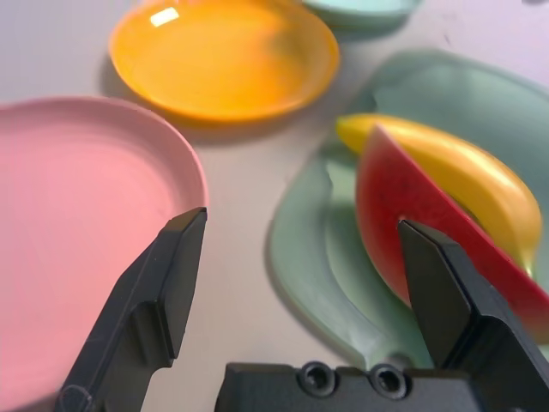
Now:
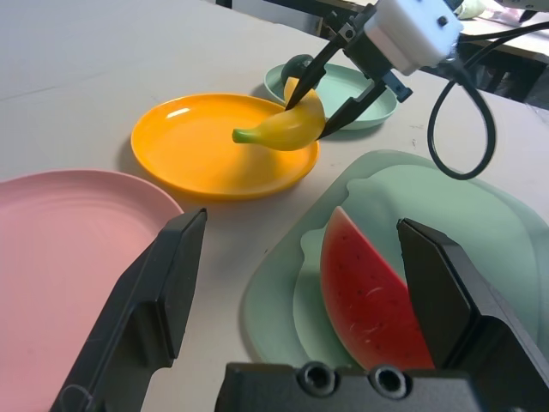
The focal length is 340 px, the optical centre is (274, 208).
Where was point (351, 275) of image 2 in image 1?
[399, 208]
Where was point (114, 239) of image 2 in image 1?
[110, 178]
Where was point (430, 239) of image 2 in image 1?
on the gripper
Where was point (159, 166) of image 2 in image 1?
[150, 87]
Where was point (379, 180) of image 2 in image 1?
[410, 87]
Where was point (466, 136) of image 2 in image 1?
[510, 25]
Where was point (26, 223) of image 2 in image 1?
[4, 167]
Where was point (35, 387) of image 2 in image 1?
[50, 353]
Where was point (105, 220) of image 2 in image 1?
[95, 157]
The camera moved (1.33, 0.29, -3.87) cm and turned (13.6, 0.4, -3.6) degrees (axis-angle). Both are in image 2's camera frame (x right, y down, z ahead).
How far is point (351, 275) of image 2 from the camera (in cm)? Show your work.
Match in image 1: (399, 208)
Lens distortion: small
Corrected for the turn = (399, 208) rotated by (-13.6, -0.4, 3.6) degrees = (397, 298)
Shift in x = 397 − 351 = 46 px
Pixels from centre = 397 − 274 = 123 px
Depth = (focal length × move right − pixels from centre × move ahead) ÷ shift = (340 × 1.33 − 123 × (-3.87)) ÷ 46 = (452.2 − (-476.01)) ÷ 46 = 928.21 ÷ 46 = 20.2 cm
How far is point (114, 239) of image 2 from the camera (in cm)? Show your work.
Match in image 1: (110, 178)
Lens distortion: small
Corrected for the turn = (110, 178) rotated by (-13.6, -0.4, 3.6) degrees = (106, 249)
Shift in y = 249 − 239 = 10 px
Pixels from centre = 249 − 208 = 41 px
Depth = (focal length × move down − pixels from centre × move ahead) ÷ shift = (340 × 0.29 − 41 × (-3.87)) ÷ 10 = (98.6 − (-158.67)) ÷ 10 = 257.27 ÷ 10 = 25.7 cm
